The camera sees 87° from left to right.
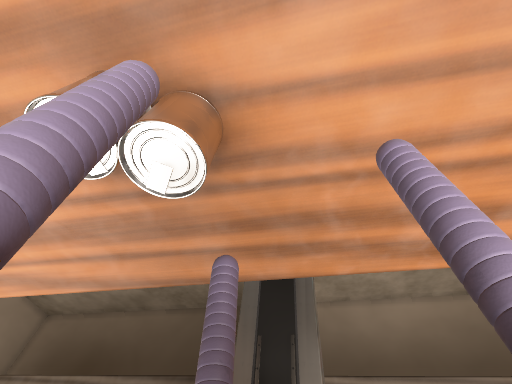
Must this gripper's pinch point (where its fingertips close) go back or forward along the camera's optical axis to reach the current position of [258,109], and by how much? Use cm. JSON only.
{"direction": "forward", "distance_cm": 6.7}

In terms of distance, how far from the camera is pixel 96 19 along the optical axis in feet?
0.59

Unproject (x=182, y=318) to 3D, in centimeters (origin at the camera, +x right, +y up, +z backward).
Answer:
(-50.5, -86.9, -186.4)

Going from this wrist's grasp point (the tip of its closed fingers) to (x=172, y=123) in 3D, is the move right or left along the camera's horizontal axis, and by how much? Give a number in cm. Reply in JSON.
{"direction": "left", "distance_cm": 4.8}

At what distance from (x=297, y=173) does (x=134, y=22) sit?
0.535 ft

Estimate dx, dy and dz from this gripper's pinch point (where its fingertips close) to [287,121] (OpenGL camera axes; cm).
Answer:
(2.5, 4.7, -7.1)

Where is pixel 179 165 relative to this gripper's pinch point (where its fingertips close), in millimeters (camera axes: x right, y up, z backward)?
(-50, 9, -37)

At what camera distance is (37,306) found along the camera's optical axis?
208.1 cm

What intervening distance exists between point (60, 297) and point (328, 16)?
248.4 cm

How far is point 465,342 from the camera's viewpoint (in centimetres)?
139.1

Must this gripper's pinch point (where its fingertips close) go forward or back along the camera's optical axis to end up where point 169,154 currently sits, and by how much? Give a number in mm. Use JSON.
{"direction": "forward", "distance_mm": 33}

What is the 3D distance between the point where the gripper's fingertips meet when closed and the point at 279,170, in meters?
0.10

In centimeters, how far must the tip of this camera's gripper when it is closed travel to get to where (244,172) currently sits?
10.4

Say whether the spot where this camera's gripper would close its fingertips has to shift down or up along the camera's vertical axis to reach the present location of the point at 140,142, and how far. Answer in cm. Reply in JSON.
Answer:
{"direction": "up", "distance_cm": 2.3}

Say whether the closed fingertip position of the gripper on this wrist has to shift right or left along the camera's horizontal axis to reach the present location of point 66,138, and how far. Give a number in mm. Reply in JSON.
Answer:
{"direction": "left", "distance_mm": 39}

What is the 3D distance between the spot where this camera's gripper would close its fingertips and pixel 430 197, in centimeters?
7.8

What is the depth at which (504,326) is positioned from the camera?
0.203 feet

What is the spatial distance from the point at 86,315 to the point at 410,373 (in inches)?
85.80

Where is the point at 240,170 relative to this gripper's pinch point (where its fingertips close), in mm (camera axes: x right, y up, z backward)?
(-14, 11, -102)

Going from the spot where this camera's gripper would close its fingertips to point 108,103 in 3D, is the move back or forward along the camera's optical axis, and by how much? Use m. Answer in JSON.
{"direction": "back", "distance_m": 0.069}
